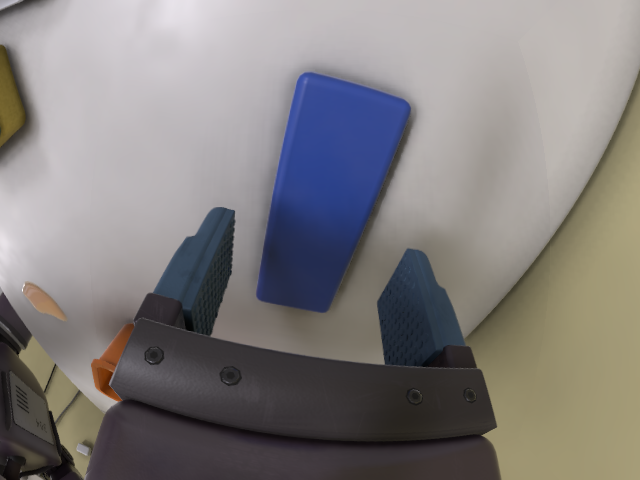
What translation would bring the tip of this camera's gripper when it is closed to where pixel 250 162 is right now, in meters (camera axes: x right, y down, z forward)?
(-0.032, -0.048, 0.009)

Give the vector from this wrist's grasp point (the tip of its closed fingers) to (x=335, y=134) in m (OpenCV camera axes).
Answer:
(0.009, -0.054, -0.014)

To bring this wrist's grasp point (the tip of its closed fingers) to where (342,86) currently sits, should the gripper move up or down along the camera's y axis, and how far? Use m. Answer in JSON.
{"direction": "up", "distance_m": 0.070}

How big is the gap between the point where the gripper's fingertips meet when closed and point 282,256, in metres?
0.033

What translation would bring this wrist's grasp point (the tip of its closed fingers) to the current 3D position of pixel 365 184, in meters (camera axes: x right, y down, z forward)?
(0.023, -0.035, 0.000)

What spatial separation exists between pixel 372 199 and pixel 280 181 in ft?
0.144

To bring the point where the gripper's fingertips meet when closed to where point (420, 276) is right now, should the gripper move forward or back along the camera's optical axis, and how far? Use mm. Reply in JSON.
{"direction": "back", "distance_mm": 21}

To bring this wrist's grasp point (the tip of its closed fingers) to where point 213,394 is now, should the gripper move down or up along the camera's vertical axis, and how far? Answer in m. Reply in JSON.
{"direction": "down", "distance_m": 0.022}

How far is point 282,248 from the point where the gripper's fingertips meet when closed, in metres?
0.030

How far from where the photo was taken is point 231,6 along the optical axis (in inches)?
3.67

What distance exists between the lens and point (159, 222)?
16.3 cm

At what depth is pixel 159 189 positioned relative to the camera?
14.9 cm

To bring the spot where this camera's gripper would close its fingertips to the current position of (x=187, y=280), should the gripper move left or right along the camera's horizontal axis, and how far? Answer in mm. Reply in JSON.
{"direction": "left", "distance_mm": 37}

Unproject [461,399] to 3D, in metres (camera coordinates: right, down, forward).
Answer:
(0.037, 0.042, 0.062)

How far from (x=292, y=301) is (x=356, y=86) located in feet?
0.425

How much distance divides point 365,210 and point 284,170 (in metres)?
0.043

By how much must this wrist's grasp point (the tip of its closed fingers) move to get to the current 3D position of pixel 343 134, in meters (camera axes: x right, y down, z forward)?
(0.012, -0.054, -0.014)

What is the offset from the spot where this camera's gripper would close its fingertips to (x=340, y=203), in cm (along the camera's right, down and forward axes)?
(1.2, -2.7, 0.6)

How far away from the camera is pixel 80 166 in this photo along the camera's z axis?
13.8 centimetres

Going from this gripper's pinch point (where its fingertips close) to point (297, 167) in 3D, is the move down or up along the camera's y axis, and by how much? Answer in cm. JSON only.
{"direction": "up", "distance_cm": 4.2}
